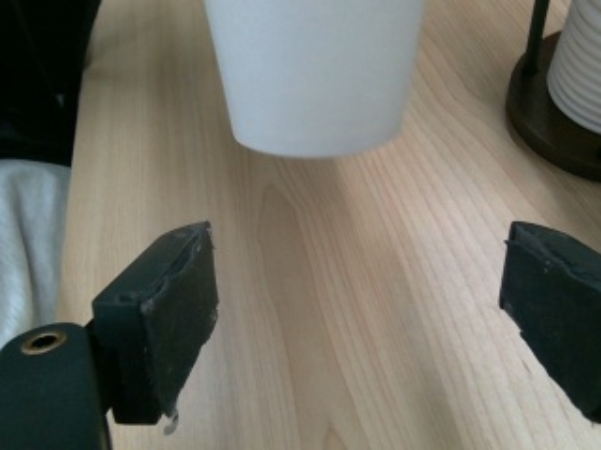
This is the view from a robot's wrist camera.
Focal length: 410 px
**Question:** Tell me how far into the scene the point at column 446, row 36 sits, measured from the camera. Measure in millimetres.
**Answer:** 258 millimetres

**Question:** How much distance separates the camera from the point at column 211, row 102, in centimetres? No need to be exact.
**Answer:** 28 centimetres

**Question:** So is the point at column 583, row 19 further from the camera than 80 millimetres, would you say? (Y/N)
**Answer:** Y

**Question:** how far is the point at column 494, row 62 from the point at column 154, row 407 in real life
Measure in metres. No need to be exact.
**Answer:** 0.25 metres

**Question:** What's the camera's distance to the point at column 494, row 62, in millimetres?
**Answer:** 236 millimetres

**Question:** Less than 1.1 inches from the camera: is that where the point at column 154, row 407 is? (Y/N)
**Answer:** N

